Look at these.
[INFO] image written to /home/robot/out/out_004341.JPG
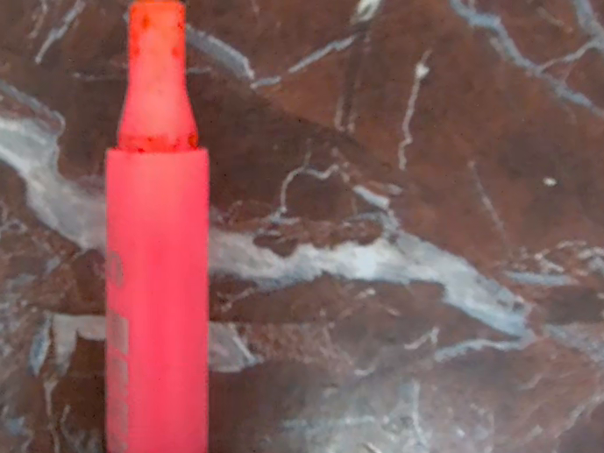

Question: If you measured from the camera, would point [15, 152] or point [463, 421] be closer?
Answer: point [15, 152]

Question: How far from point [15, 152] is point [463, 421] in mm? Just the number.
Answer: 85

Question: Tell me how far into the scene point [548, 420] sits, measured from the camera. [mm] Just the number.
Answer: 115

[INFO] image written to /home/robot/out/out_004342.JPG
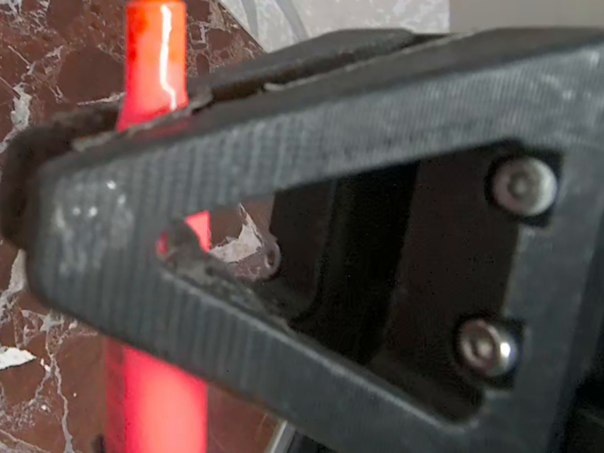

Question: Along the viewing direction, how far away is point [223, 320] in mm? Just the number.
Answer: 75

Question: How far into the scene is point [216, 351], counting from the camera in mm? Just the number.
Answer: 75

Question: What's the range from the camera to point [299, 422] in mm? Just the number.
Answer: 83

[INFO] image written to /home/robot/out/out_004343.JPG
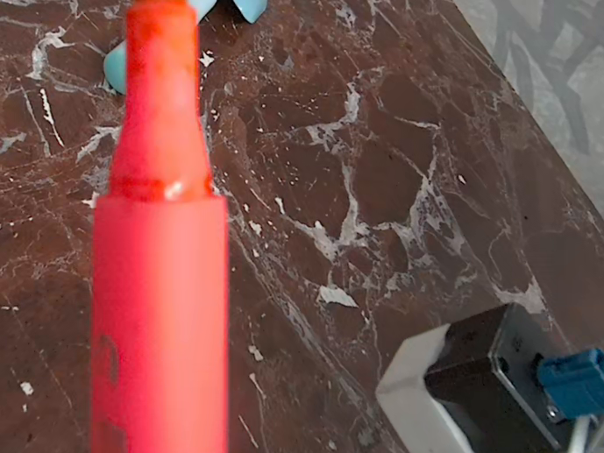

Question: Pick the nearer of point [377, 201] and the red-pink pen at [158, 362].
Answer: red-pink pen at [158, 362]

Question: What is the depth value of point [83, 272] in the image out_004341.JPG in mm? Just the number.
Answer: 92

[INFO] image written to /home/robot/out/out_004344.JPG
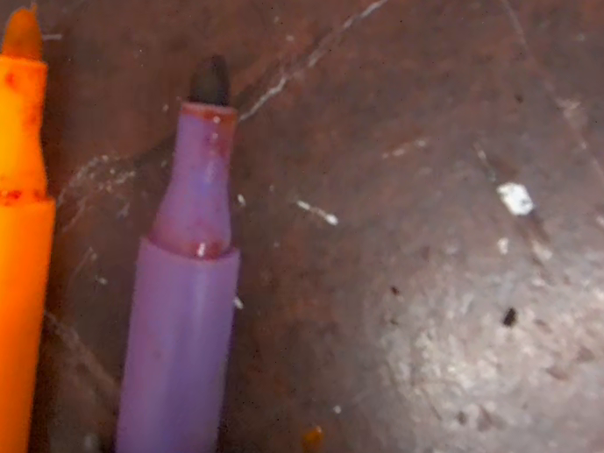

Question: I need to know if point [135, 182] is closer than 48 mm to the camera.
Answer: No

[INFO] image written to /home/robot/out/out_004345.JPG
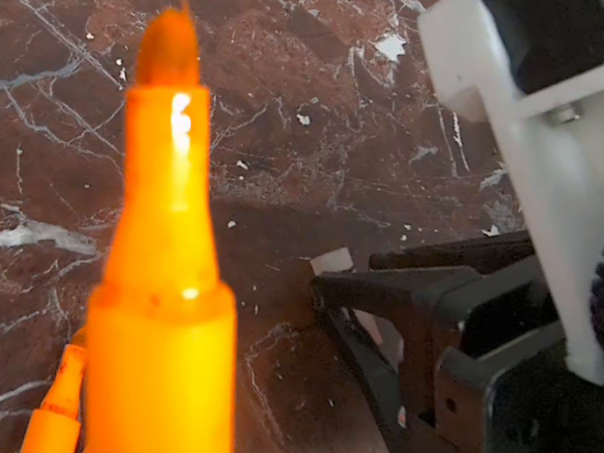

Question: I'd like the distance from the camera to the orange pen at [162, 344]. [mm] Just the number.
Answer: 54

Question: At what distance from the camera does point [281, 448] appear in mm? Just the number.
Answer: 219

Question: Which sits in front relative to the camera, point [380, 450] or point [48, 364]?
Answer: point [48, 364]

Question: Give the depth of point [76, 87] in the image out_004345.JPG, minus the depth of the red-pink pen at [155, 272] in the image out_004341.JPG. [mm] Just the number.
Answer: 135

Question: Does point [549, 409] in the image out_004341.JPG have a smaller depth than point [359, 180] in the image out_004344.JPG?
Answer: No

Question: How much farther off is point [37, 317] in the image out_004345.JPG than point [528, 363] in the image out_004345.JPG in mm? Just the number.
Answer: 37

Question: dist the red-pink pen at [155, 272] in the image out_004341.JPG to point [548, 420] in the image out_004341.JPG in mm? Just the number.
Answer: 73

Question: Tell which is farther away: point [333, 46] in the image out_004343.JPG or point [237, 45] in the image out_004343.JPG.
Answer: point [333, 46] in the image out_004343.JPG

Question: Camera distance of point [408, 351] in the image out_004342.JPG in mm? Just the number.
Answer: 100

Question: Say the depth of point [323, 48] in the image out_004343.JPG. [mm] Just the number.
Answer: 469

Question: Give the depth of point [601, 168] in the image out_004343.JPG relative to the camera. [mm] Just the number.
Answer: 729

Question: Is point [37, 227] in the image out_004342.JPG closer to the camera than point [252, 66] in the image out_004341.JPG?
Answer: Yes

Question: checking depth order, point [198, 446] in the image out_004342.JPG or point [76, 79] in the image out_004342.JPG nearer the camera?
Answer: point [198, 446] in the image out_004342.JPG

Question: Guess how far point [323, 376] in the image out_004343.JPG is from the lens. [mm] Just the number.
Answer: 328

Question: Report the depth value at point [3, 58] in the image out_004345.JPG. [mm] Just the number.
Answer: 199

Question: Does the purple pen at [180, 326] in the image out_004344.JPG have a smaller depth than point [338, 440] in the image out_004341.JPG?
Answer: Yes

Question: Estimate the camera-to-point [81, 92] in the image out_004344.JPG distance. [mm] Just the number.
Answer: 87

